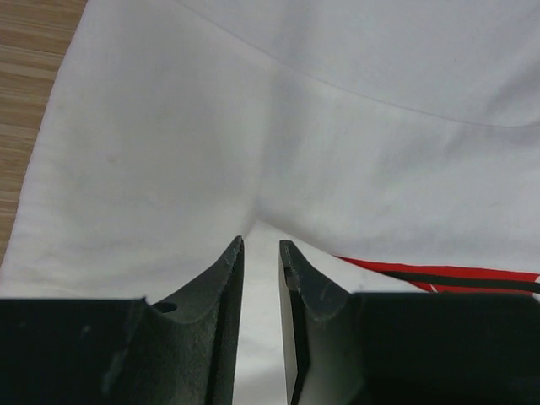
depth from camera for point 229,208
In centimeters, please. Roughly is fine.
17 centimeters
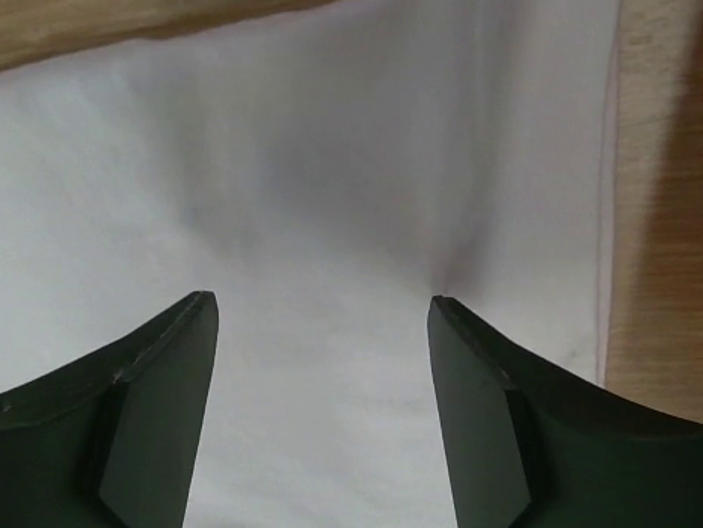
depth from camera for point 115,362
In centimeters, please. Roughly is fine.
10 centimeters
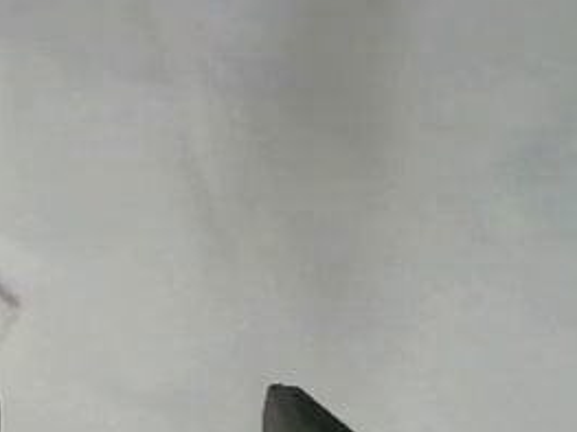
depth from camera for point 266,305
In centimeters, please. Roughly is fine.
28 centimeters
